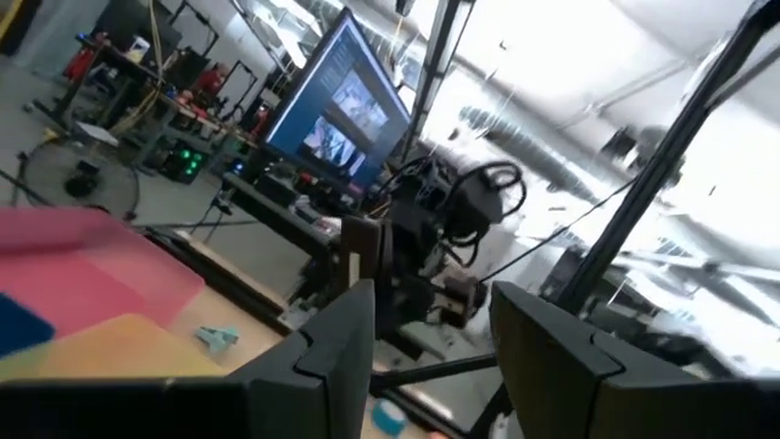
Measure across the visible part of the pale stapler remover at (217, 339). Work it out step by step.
True span ~ 5.2 cm
Edge pixels: (197, 338), (236, 341)
Span in pixels = sqrt((236 - 197)**2 + (341 - 338)**2) = 39 px
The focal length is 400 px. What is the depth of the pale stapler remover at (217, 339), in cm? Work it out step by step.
Depth = focal length * true span / span in pixels = 400 * 5.2 / 39 = 53.3 cm
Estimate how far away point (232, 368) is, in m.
0.533
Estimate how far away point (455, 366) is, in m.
0.736
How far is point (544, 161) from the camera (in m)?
4.179
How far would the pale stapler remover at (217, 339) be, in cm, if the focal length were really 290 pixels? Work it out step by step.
Depth = focal length * true span / span in pixels = 290 * 5.2 / 39 = 38.7 cm
